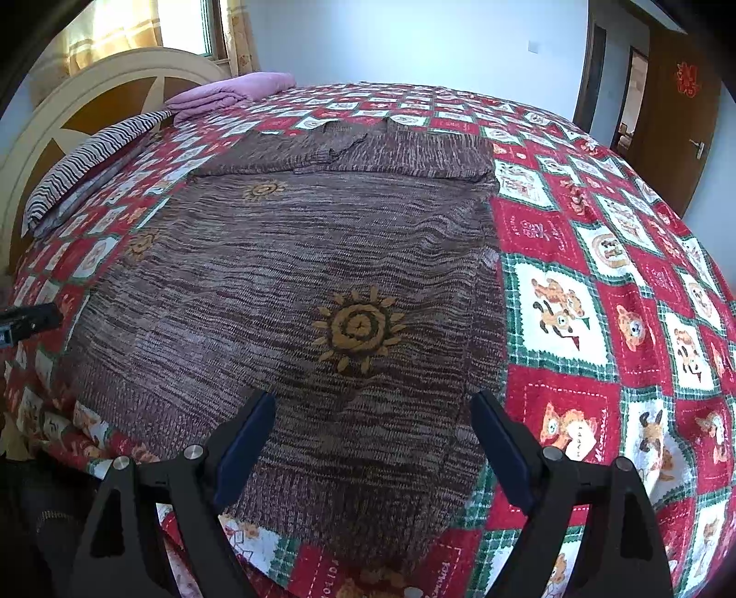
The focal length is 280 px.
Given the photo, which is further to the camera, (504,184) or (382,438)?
(504,184)

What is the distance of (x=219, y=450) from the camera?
6.8cm

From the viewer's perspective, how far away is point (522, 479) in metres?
0.062

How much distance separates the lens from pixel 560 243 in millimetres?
211

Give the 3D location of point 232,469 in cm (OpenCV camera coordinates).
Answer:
(-4.1, 4.5, 6.7)

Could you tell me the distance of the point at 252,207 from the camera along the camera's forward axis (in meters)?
0.259

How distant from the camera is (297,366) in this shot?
15.3 centimetres

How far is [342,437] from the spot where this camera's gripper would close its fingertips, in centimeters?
2.8

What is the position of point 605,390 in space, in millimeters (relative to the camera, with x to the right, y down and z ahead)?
(155, 49, 134)

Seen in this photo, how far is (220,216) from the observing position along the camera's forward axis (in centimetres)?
25.2

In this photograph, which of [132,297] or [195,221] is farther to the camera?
[195,221]

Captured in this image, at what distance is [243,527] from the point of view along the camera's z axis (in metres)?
0.110

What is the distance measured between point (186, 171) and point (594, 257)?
1.964ft

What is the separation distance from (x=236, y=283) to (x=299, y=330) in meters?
0.068

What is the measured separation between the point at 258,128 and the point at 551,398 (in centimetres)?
67.7

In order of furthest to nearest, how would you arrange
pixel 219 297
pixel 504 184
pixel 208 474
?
1. pixel 504 184
2. pixel 219 297
3. pixel 208 474

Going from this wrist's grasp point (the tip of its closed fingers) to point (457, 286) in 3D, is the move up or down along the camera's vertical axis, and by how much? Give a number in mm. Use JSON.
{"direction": "up", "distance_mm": 56}

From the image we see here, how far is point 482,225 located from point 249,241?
0.640 feet

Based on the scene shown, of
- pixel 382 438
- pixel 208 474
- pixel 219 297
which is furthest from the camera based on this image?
pixel 219 297

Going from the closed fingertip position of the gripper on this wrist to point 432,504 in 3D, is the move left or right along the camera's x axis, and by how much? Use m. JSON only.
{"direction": "right", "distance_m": 0.029}

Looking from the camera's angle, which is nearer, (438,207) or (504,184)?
(438,207)

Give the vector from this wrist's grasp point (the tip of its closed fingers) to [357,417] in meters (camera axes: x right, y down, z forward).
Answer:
(-0.008, 0.014, 0.005)

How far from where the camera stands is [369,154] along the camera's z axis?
315 mm

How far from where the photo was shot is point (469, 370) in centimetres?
14.7

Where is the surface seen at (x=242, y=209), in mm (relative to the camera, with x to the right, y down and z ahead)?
(-133, -111, 258)

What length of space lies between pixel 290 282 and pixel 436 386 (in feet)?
0.378

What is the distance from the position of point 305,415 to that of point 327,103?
2.677 ft
